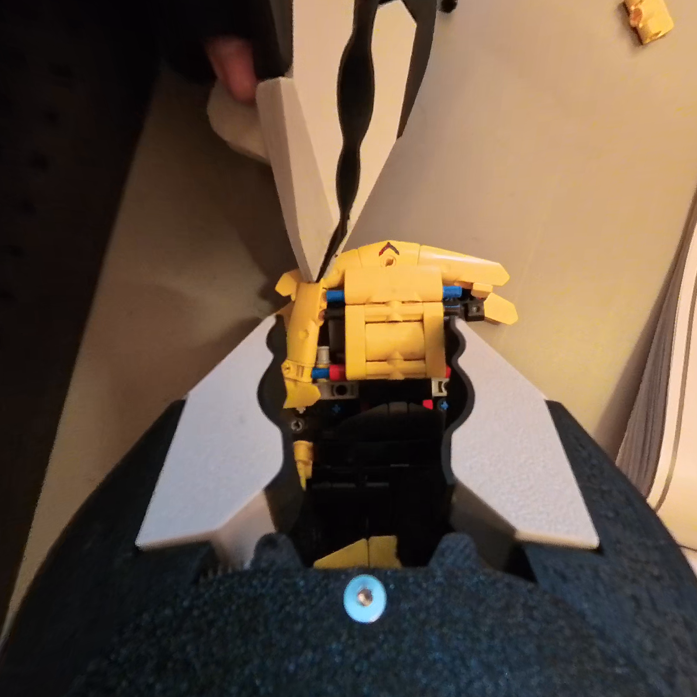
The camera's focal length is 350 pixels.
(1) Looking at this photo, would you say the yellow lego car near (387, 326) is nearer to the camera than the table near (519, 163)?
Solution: yes
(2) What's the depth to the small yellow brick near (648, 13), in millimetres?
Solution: 161 millimetres
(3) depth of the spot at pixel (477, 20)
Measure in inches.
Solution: 6.9 inches
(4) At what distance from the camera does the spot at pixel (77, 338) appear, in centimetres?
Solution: 19.7 centimetres
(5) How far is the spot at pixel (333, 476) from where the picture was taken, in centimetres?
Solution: 14.3 centimetres
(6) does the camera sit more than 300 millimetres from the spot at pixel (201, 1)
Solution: no
